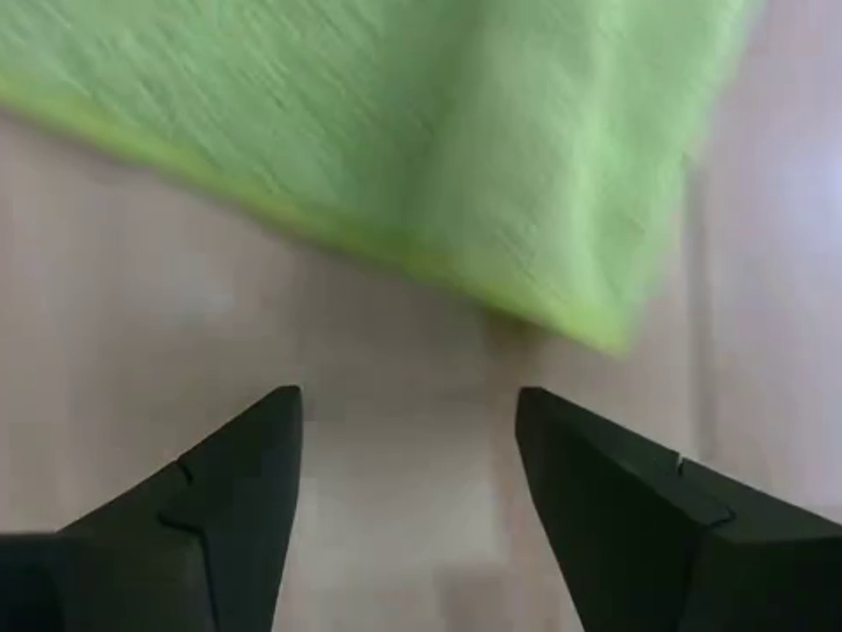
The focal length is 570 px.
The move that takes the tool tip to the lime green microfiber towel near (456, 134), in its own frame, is 0.5cm to the right, 5.0cm up and 1.9cm forward.
